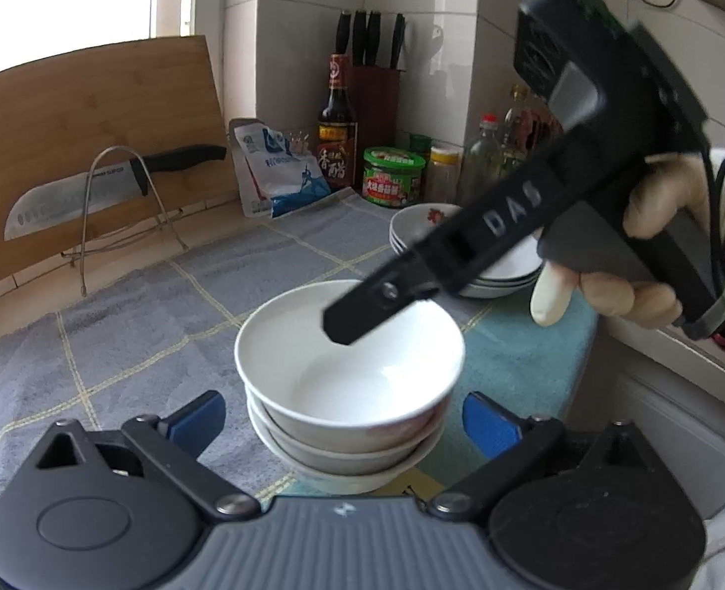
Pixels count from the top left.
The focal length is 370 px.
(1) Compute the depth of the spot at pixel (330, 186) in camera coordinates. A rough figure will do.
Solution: 62cm
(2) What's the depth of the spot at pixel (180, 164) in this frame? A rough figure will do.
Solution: 40cm
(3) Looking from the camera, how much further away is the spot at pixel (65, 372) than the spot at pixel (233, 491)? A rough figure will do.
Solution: 18cm
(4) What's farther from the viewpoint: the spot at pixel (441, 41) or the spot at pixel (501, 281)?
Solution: The spot at pixel (441, 41)
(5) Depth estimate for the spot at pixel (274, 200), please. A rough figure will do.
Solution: 54cm
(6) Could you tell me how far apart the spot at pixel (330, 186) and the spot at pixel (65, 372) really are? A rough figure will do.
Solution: 50cm
